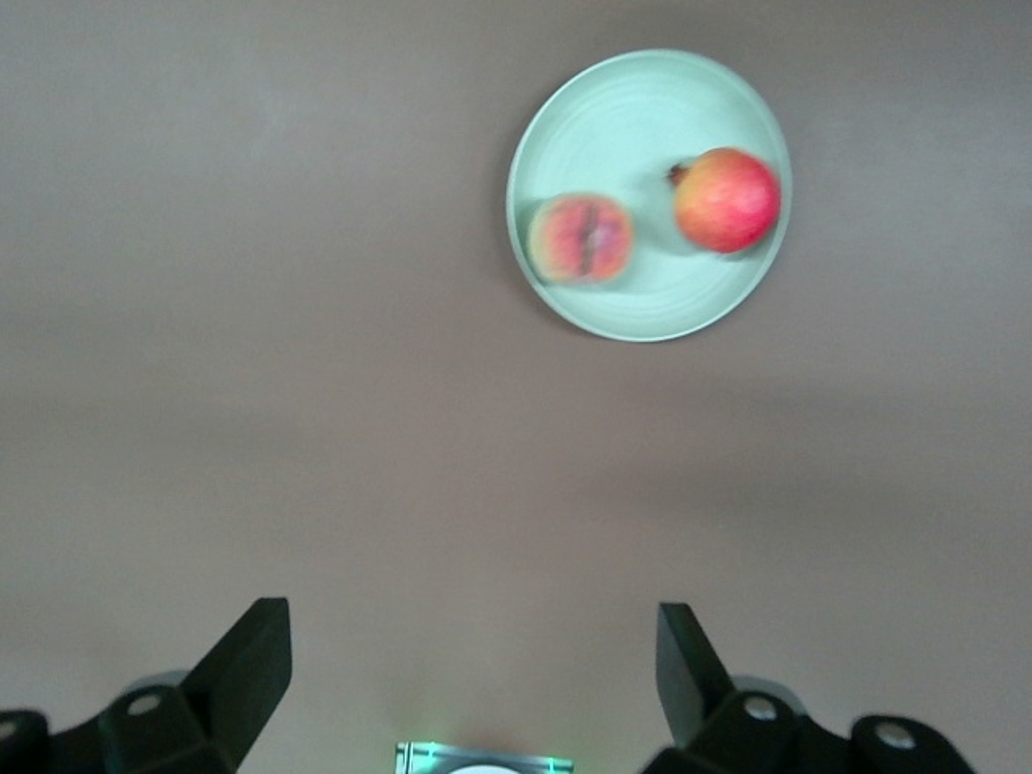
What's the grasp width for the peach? 0.073 meters.
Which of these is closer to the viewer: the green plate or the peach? The peach.
